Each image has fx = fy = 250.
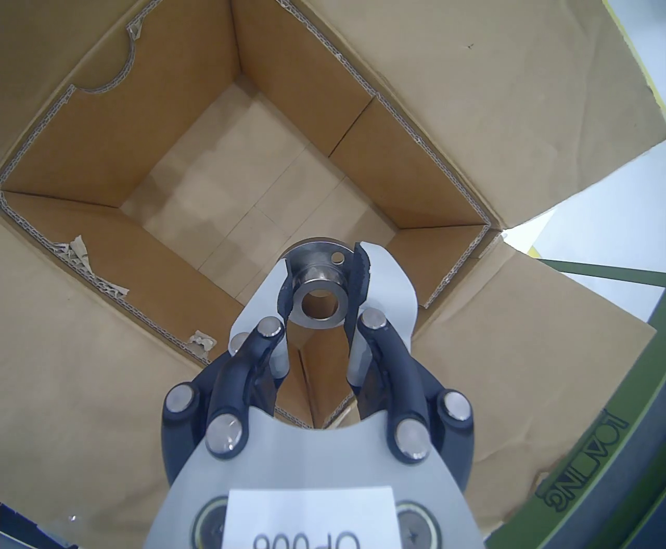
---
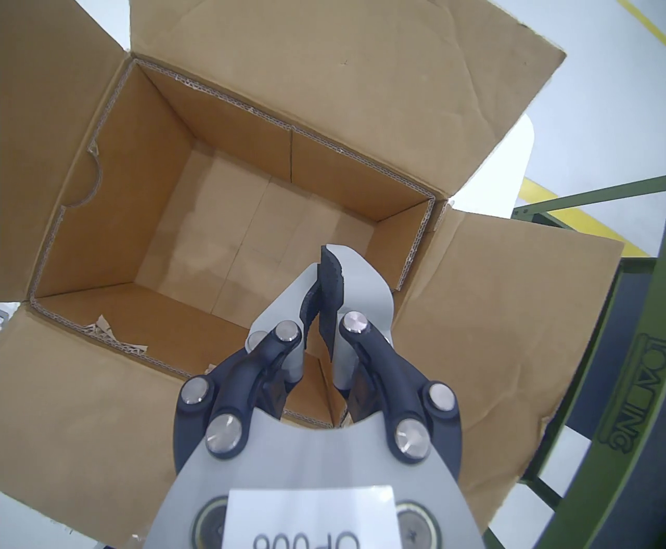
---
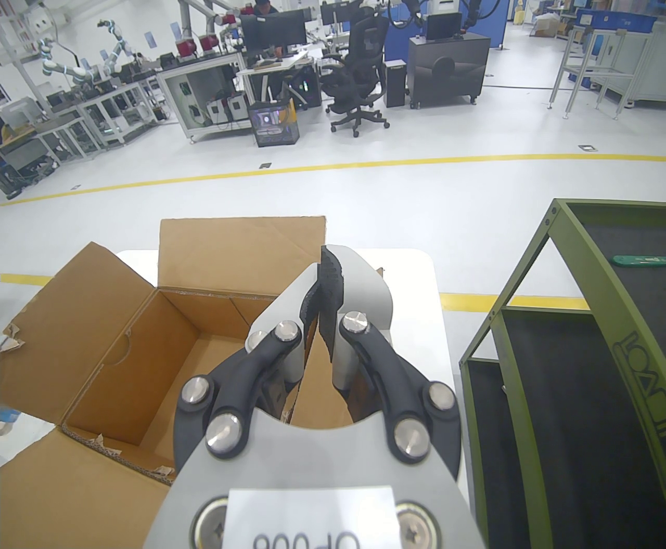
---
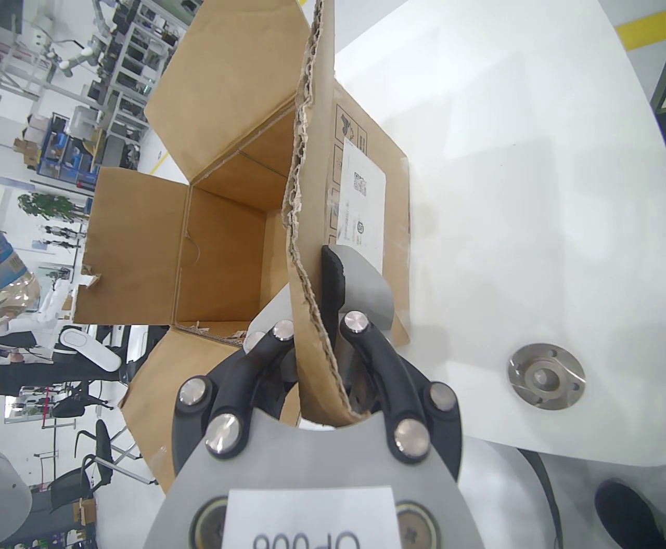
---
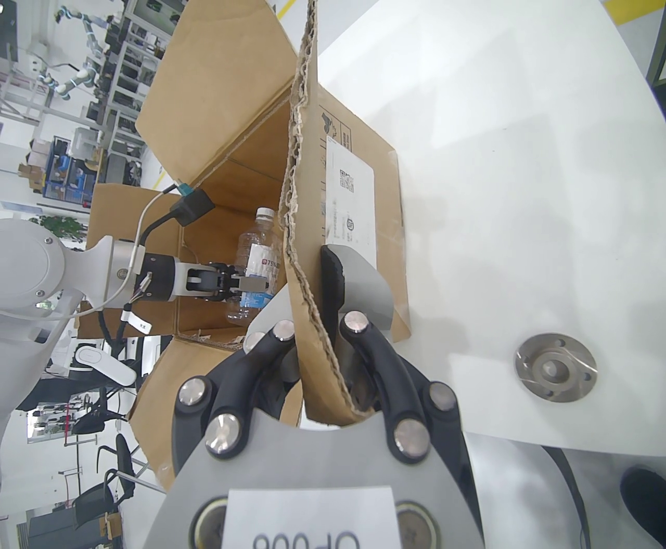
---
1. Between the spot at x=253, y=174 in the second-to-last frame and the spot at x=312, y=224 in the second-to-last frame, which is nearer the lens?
The spot at x=312, y=224 in the second-to-last frame is closest.
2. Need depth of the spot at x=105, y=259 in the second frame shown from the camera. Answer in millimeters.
Roughly 261mm from the viewpoint.
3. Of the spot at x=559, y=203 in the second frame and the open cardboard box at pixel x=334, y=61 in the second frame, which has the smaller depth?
The open cardboard box at pixel x=334, y=61 in the second frame is closer to the camera.
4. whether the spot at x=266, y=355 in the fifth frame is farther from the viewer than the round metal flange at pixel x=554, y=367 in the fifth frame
no
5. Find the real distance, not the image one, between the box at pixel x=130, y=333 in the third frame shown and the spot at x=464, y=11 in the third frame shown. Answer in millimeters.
Straight line: 4428mm.
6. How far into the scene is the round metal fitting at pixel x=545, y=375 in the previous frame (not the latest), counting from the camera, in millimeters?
Maybe 199mm.
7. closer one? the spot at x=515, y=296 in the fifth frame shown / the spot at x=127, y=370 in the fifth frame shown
The spot at x=515, y=296 in the fifth frame shown is the nearer one.
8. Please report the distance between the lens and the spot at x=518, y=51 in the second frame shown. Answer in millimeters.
Roughly 146mm from the viewpoint.
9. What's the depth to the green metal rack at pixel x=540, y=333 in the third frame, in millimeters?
Somewhere near 582mm.
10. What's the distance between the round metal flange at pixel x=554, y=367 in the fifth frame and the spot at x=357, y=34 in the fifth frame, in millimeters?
They're about 507mm apart.
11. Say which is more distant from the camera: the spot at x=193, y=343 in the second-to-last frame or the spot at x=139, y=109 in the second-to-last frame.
Probably the spot at x=139, y=109 in the second-to-last frame.
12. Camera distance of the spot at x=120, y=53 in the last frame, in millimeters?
Around 3629mm.
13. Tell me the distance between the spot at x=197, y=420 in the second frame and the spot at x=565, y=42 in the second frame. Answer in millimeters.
2009mm
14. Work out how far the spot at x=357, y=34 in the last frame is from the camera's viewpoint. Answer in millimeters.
Looks like 375mm.
